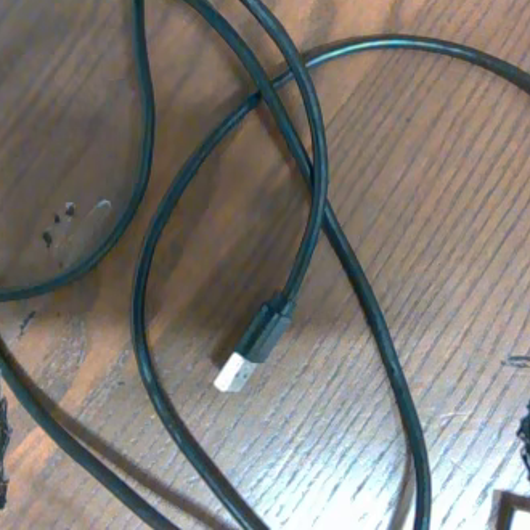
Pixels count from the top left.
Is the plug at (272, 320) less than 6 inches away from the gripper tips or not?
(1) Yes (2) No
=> 1
